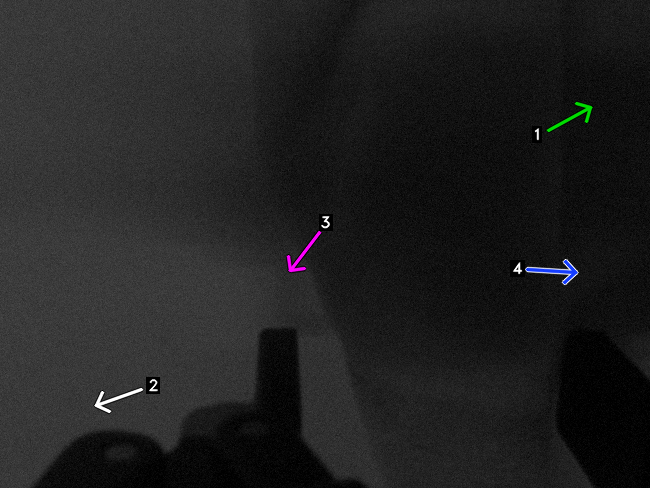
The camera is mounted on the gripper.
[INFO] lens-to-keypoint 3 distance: 18.3 centimeters.
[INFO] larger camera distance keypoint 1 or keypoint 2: Keypoint 2.
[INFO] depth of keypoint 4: 17.4 centimeters.
